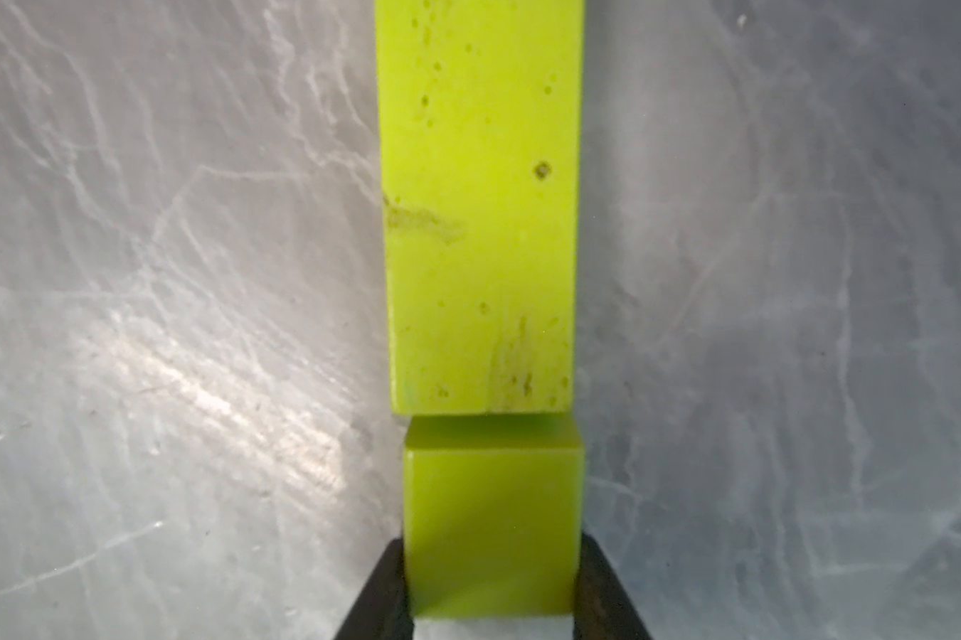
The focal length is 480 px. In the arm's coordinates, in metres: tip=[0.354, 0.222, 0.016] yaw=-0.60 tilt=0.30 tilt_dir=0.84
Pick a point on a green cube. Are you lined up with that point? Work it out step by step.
Green cube: at (495, 510)
Going straight down, the gripper lands at: (497, 564)
Offset right in the picture: about -0.001 m
Offset up in the picture: about 0.020 m
Picture right, in the arm's axes = (cos(yaw), sin(yaw)) = (cos(-0.60), sin(-0.60)) = (0.825, -0.565)
Picture up, in the arm's axes = (-sin(yaw), cos(yaw)) = (0.565, 0.825)
Move = offset right * picture right + offset up * picture up = -0.001 * (0.825, -0.565) + 0.020 * (0.565, 0.825) = (0.010, 0.017) m
Target = tip + move = (0.354, 0.222) + (0.010, 0.017) = (0.364, 0.239) m
Length of the move = sqrt(0.010^2 + 0.017^2) = 0.01972 m
Lined up (within 0.02 m)? 0.01972 < 0.02, so yes
